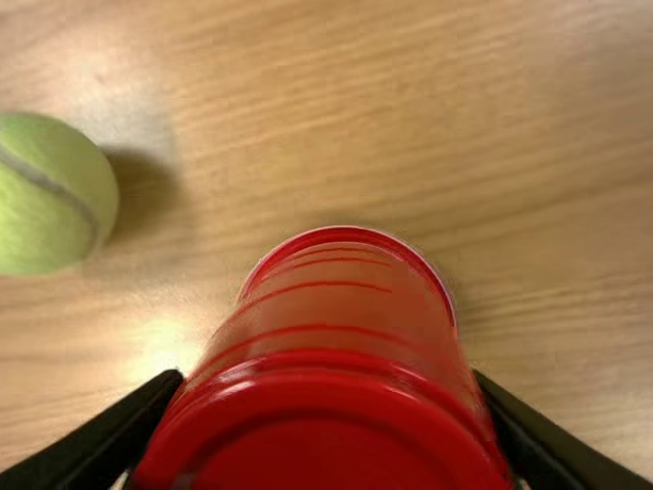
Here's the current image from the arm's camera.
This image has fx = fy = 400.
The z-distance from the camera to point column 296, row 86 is 18.2 cm.
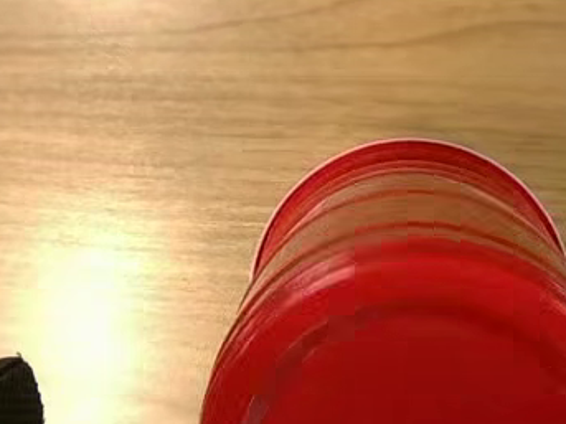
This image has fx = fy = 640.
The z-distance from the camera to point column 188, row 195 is 20.6 cm.
